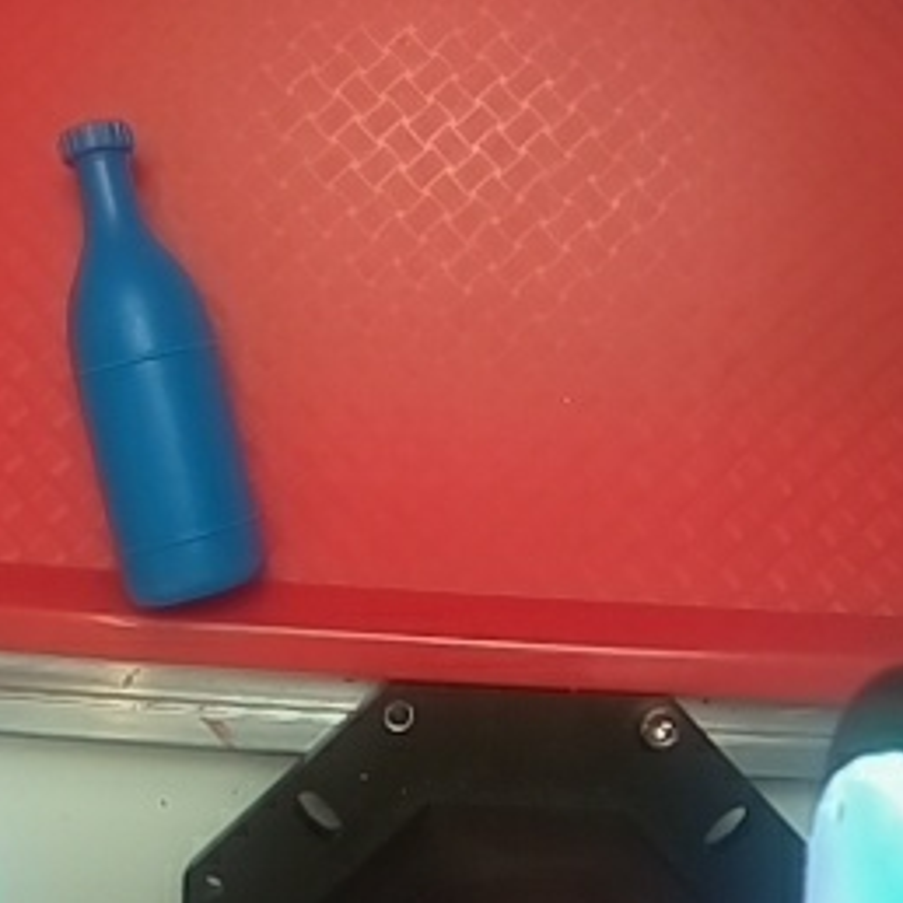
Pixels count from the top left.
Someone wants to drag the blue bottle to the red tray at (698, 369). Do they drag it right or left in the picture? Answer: right
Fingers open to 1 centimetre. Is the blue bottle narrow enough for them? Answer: no
